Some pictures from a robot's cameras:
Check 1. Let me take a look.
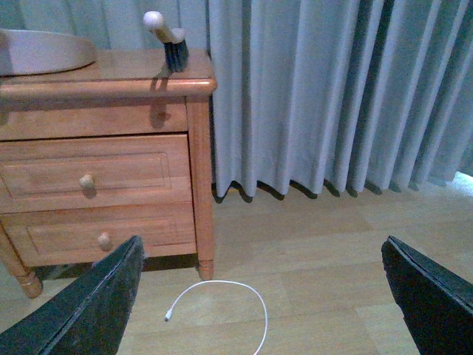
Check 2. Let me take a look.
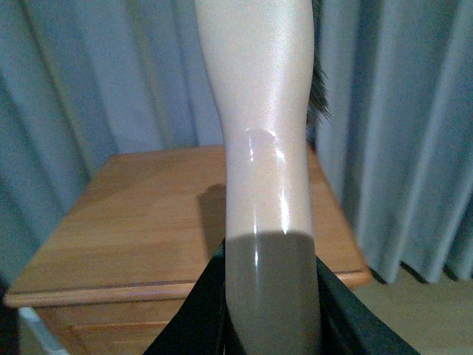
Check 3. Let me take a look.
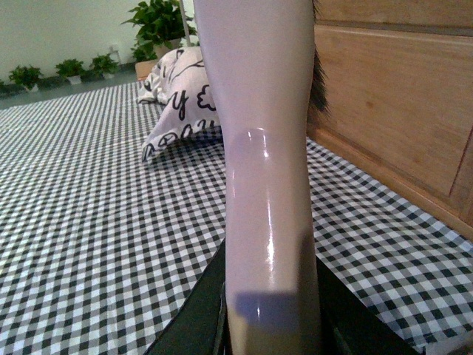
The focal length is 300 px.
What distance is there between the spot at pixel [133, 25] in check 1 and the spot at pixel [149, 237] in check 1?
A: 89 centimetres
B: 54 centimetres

B

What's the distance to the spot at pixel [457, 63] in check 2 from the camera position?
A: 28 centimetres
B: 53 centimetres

B

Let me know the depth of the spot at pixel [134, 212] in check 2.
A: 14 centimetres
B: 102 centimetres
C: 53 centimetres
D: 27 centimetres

C

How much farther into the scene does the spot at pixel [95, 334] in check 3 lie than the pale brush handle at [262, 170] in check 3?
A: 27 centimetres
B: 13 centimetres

A

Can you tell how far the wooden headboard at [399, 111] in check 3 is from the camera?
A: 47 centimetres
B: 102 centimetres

A

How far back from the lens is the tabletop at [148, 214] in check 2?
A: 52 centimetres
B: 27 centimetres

A

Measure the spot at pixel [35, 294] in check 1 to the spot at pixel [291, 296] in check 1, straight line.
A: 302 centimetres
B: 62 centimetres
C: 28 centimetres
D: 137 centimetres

B

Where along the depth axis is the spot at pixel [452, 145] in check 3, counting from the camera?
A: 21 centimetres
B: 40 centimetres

B

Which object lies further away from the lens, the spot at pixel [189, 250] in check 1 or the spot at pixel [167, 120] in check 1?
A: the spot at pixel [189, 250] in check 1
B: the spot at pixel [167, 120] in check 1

A

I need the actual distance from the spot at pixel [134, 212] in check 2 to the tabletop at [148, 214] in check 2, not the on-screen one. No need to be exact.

3 centimetres

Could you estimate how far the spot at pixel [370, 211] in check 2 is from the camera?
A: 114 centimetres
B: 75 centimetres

B

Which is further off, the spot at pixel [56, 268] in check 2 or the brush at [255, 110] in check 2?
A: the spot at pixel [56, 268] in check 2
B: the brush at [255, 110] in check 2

A

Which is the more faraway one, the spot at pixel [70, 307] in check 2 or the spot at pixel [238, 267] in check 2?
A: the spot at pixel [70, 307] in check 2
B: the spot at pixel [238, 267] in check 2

A

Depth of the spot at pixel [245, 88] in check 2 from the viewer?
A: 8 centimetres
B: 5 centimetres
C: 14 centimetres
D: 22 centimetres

A

